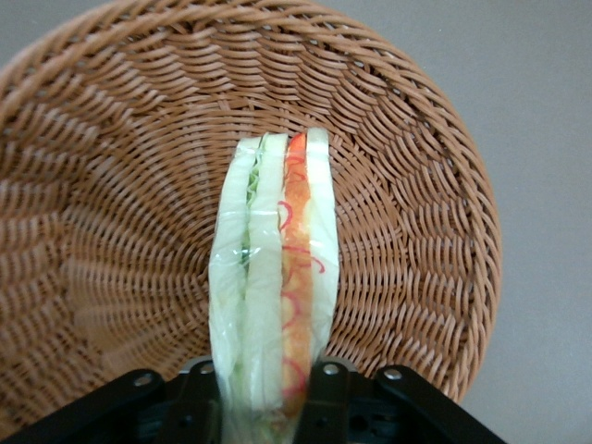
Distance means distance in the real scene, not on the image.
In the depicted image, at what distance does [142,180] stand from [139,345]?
0.344 feet

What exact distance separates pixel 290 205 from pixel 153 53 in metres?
0.108

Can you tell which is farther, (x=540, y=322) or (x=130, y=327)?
(x=540, y=322)

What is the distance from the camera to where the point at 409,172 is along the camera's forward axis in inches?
8.26

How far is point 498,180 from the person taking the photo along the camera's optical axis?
243mm

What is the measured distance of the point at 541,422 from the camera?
277 millimetres

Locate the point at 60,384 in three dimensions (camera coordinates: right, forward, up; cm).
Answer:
(-14.2, 21.3, -9.4)

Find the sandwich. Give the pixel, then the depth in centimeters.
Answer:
(275,277), 13.1 centimeters

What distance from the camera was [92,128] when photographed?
19.8cm

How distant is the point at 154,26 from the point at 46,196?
115 mm

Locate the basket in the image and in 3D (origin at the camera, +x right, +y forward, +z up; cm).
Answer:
(407, 176), at (6.4, 21.2, 3.0)

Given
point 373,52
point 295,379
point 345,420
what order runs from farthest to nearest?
point 373,52, point 295,379, point 345,420

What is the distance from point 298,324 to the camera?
12.5 centimetres

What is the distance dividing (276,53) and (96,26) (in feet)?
0.272

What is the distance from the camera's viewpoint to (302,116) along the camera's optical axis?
8.41 inches

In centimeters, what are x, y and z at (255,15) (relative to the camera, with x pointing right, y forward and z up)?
(-2.0, 16.3, 9.7)

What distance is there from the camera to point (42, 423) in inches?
3.68

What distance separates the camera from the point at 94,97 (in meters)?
0.185

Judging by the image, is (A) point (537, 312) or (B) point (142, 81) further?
(A) point (537, 312)
